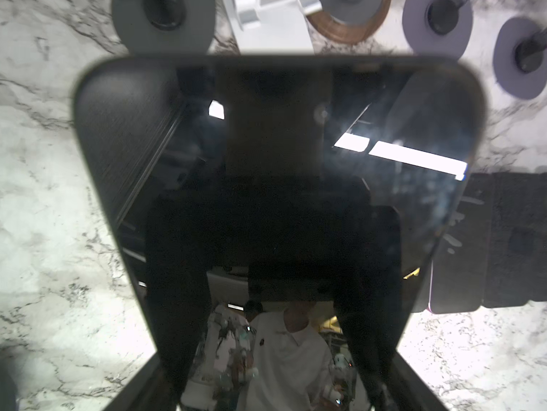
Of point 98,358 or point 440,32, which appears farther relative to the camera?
point 440,32

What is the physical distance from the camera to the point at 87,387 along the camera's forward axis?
0.205 metres

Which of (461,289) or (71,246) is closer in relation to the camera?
(71,246)

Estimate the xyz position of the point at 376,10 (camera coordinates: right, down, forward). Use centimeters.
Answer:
(9.7, -17.1, 23.3)

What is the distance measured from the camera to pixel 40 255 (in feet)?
0.636

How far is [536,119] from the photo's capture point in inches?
11.41

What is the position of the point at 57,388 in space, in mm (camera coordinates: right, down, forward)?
(-185, 146, 200)

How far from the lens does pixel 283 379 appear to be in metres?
0.068

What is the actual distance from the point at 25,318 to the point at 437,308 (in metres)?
0.391

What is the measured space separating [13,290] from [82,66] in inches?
6.97

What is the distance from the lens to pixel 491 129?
0.910 ft

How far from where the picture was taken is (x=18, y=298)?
192 mm

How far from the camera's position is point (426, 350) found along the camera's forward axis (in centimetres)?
27.4

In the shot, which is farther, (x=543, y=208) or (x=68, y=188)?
(x=543, y=208)

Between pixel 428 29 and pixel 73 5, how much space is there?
1.058ft

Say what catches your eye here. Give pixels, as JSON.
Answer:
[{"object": "phone", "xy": [274, 145]}]

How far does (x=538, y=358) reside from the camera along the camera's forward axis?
0.309 meters
